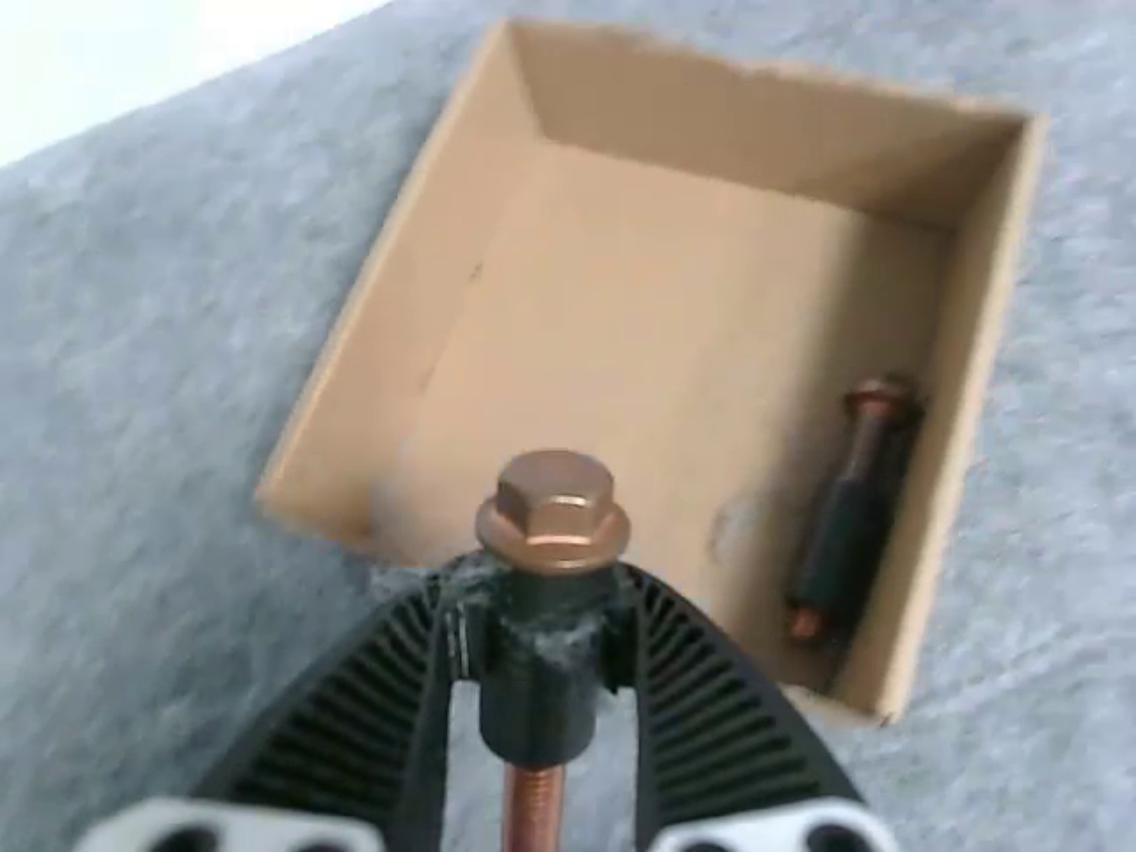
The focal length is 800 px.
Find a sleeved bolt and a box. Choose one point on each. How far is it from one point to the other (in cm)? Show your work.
Sleeved bolt: at (554, 512), depth ≈ 10.1 cm
Box: at (710, 109), depth ≈ 23.8 cm
Gap across the image ≈ 11.3 cm
Depth gap = 23.8 - 10.1 = 13.7 cm
Straight-line distance = √(gap across the image² + depth gap²) = √(11.3² + 13.7²) = 17.8 cm
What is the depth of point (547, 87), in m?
0.255
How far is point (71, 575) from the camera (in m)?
0.254
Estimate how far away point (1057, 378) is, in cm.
22.9
